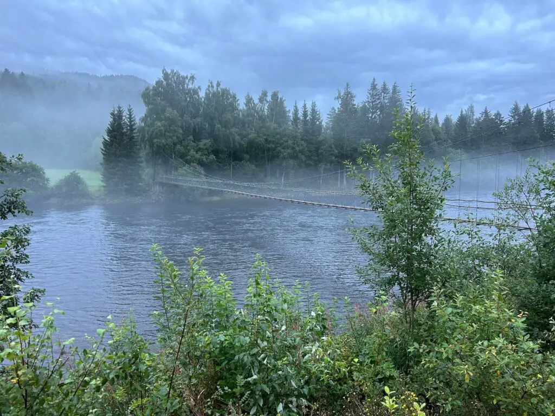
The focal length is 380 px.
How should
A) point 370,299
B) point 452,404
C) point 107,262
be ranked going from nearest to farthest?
1. point 452,404
2. point 370,299
3. point 107,262

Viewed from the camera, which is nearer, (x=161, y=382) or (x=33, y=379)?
(x=33, y=379)

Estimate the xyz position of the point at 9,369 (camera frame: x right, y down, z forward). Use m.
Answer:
(-1.09, 0.65, 1.52)

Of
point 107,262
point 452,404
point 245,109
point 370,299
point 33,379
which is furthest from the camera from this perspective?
point 245,109

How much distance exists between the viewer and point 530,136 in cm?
3005

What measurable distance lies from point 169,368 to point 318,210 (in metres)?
29.3

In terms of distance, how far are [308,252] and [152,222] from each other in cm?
1439

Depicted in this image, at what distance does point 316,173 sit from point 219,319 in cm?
4906

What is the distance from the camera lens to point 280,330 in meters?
2.35

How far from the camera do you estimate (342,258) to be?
632 inches

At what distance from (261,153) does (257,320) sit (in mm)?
48917

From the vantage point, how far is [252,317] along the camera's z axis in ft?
9.04

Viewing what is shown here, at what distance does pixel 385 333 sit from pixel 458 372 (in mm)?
1256

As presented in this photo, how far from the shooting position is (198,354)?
7.61 ft

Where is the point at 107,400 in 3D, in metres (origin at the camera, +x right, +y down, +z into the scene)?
(-1.04, 1.18, 2.30)

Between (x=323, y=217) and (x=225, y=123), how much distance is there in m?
24.6

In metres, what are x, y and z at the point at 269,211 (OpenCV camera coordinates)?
(-0.70, 0.29, 31.38)

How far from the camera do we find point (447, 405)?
1988 mm

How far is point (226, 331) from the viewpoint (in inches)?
95.7

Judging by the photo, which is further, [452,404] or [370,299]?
[370,299]

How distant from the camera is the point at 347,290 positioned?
38.7ft

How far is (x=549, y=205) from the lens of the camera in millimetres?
4340
